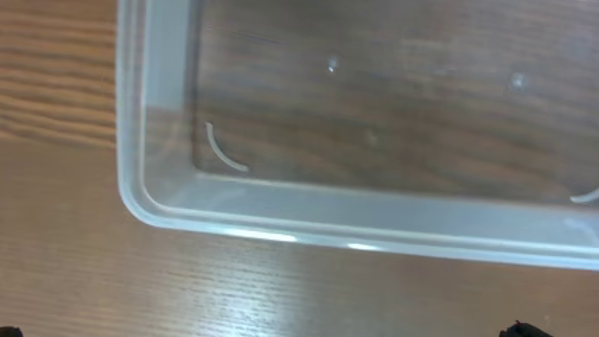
By my estimate, point (346, 263) is 30.6 cm from the camera.
The distance between the lens and point (493, 43) is 29.6 cm.
Point (591, 63) is at a depth of 29.9 cm.
